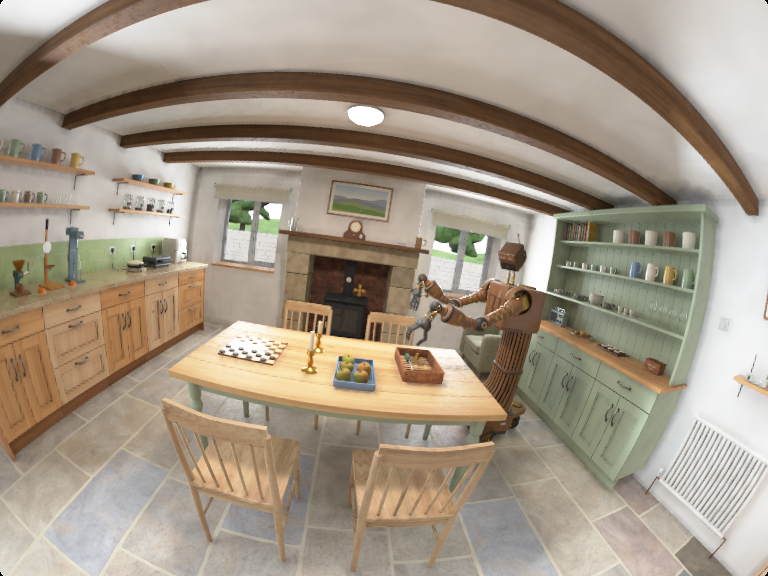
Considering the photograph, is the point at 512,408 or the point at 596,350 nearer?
the point at 596,350

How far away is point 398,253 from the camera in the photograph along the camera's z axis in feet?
11.16

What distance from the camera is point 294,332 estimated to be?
1.89 metres

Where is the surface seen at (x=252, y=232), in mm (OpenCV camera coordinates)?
(-1937, -817, 3888)

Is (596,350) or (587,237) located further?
(587,237)

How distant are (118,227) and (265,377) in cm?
257.5

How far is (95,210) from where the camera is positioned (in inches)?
65.16

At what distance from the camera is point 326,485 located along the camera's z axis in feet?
4.70

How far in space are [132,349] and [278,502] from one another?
2.23 metres

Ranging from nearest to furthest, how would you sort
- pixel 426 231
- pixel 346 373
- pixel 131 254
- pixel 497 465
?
pixel 346 373 → pixel 497 465 → pixel 131 254 → pixel 426 231

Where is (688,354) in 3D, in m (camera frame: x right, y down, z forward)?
(2.098, 0.458, 1.141)

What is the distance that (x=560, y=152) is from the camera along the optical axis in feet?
4.32

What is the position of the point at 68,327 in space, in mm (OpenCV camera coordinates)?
(-2206, 276, 1120)

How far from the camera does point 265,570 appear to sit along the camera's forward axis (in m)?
0.76

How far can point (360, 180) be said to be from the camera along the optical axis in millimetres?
3262

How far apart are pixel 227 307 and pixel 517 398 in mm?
4017

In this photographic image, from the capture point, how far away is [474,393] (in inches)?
54.20

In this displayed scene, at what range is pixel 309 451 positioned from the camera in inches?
67.52

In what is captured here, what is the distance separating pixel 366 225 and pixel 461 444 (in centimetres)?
253.9

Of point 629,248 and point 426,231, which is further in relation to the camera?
point 426,231

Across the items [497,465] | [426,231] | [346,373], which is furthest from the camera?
[426,231]

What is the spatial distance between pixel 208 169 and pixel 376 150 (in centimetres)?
293.5

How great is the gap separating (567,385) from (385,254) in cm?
241.9
